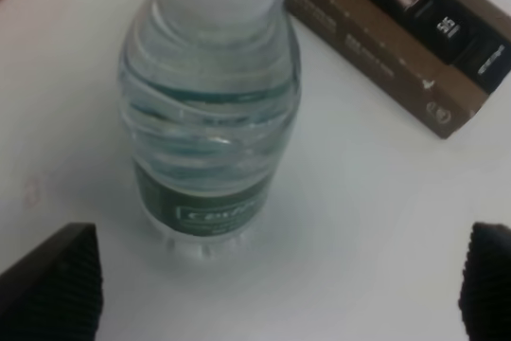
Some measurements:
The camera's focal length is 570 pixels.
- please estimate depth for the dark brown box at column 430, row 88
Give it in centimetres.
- 28.8cm
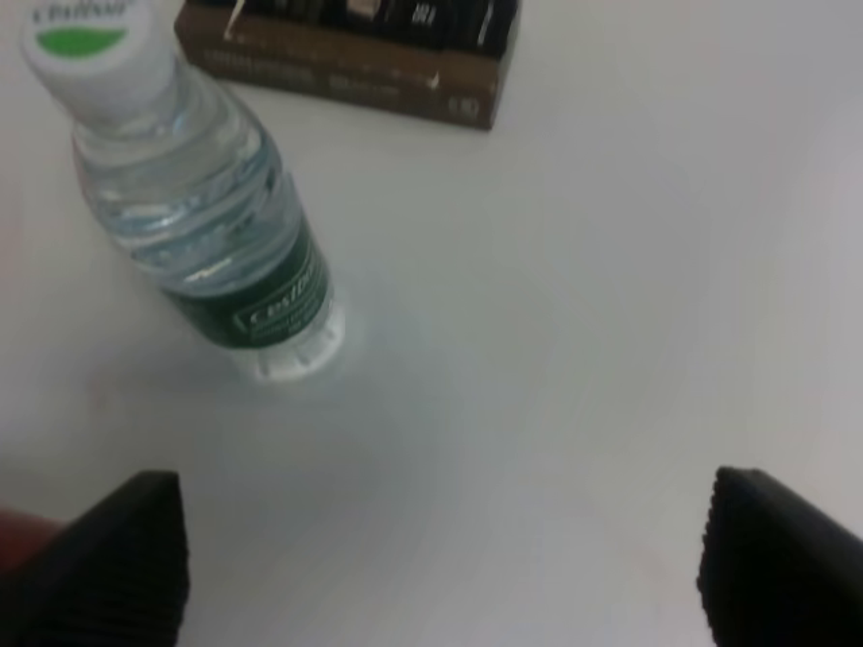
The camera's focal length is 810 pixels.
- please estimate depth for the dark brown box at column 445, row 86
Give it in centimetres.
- 35.8cm
